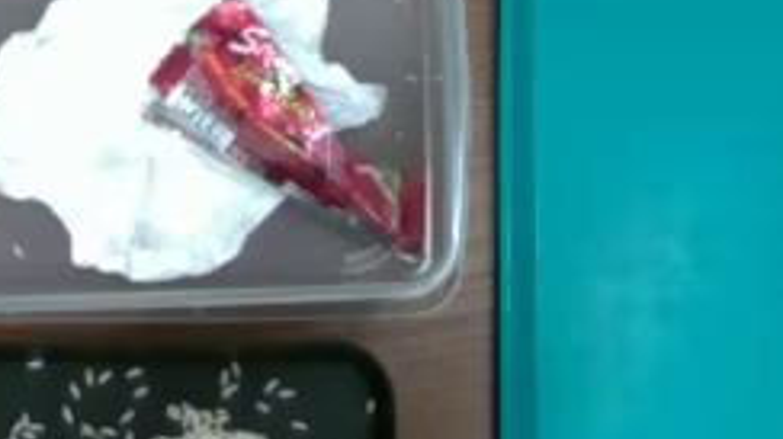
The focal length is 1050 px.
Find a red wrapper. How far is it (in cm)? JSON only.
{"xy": [239, 104], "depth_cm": 42.8}
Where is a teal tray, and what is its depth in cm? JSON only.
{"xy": [781, 206], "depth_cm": 46.2}
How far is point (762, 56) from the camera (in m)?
0.477
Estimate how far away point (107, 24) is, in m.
0.462
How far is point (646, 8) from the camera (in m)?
0.485
